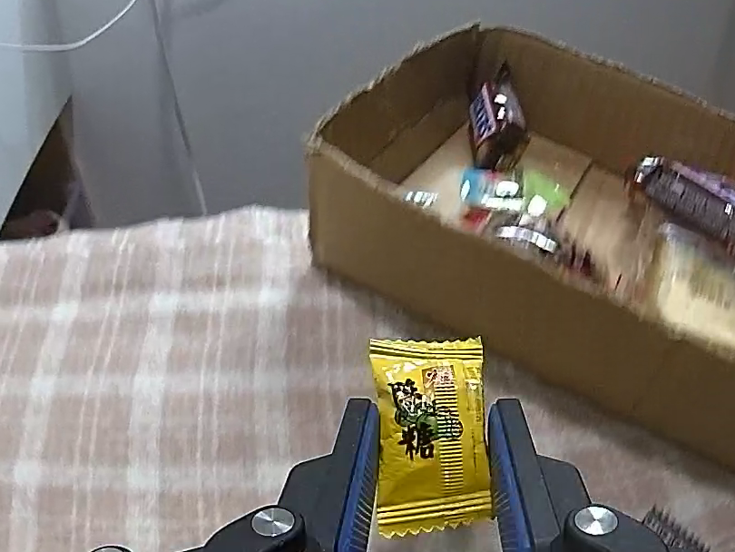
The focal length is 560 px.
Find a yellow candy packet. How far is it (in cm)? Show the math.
Pixel: (426, 383)
Edges: (427, 341), (434, 529)
Apparent size = sqrt((434 - 427)^2 + (529 - 341)^2) = 188 px
Actual size: about 4.4 cm
Depth = focal length * actual size / apparent size = 560 * 4.4 / 188 = 13.1 cm
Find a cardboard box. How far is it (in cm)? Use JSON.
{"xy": [598, 117], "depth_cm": 30.6}
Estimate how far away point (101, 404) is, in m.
0.182
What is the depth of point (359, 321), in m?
0.226
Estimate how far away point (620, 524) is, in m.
0.078
